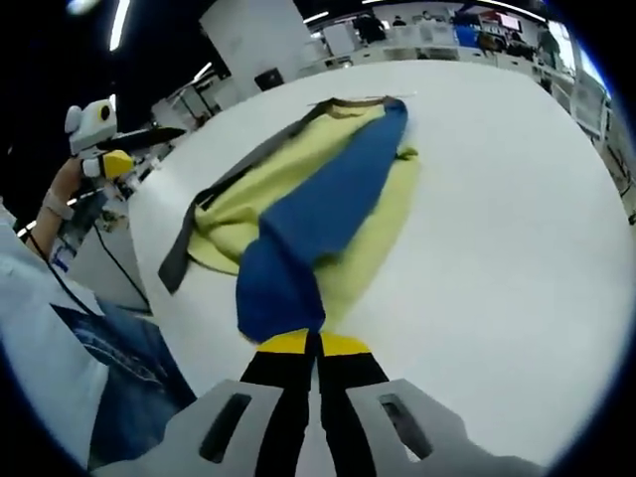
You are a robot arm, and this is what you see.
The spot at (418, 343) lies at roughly 4 inches from the camera.
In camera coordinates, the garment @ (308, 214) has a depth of 7 inches.
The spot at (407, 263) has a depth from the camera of 6 inches.
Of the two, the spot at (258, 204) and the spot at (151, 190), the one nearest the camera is the spot at (258, 204).
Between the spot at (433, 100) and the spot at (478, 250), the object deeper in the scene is the spot at (433, 100).
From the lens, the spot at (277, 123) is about 19 inches away.
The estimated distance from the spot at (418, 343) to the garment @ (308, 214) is 5 inches.
